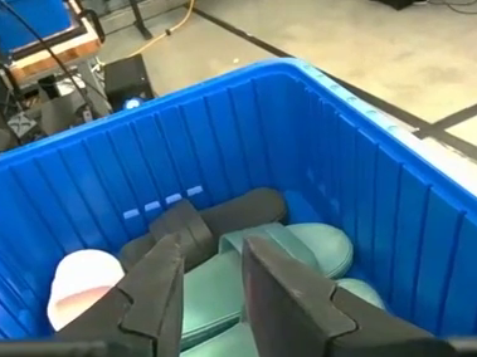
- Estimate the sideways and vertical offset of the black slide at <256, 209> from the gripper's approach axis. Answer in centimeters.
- 8.1 cm to the right, 15.8 cm down
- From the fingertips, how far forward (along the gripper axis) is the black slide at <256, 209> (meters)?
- ~0.374 m
